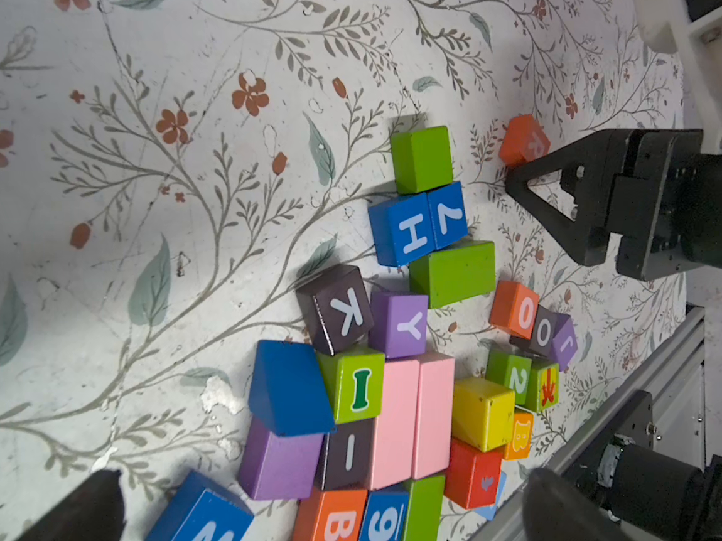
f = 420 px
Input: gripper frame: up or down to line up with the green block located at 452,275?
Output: down
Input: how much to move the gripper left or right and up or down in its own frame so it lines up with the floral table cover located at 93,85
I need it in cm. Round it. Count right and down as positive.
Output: (-9, -7)
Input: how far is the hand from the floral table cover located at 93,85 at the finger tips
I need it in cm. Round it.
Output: 15
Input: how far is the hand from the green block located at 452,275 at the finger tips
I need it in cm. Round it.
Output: 16
